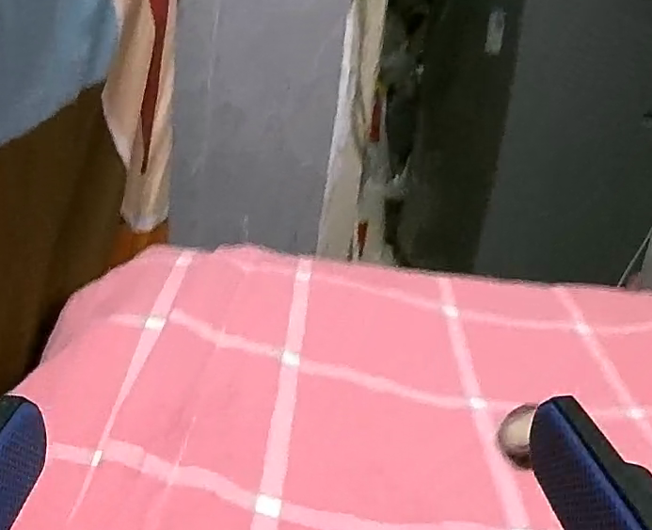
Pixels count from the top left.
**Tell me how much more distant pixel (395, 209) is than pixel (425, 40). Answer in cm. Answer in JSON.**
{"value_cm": 24.0}

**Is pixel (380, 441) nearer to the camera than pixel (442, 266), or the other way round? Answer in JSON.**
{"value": "pixel (380, 441)"}

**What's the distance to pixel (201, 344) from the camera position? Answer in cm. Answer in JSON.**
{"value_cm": 28.3}

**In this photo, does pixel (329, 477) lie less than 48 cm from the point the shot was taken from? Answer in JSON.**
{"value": true}

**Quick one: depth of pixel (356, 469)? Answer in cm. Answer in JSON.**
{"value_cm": 23.6}

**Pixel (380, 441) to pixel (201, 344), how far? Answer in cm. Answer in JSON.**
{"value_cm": 10.0}

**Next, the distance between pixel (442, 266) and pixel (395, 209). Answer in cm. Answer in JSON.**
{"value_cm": 40.5}

